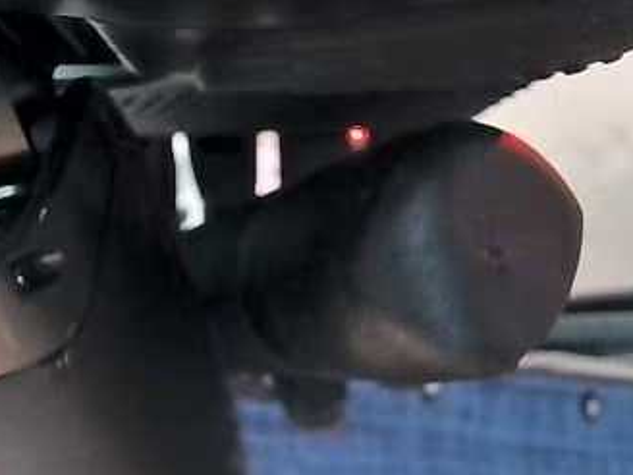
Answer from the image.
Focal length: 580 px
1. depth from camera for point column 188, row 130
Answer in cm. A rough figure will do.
Depth: 9 centimetres.
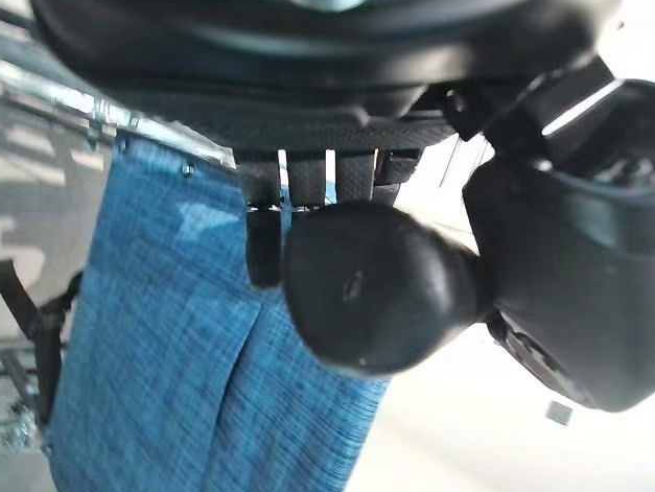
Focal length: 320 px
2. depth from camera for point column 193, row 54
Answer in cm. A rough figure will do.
Depth: 5 centimetres.
